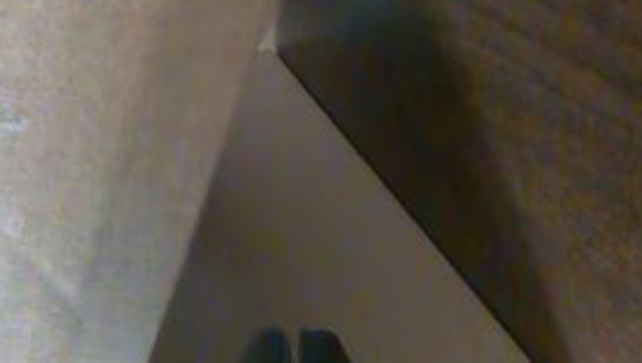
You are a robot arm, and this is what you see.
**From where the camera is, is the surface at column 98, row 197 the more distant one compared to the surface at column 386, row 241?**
No

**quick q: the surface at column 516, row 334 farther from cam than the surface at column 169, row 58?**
Yes

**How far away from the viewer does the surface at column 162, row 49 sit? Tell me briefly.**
Roughly 7.2 centimetres from the viewpoint.

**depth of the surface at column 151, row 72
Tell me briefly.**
Approximately 7.3 centimetres.

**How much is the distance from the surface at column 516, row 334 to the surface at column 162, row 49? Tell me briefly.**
roughly 11.5 centimetres

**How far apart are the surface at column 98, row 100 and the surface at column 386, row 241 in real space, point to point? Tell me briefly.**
Roughly 12.8 centimetres.

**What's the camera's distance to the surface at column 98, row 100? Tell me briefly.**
Somewhere near 7.2 centimetres.

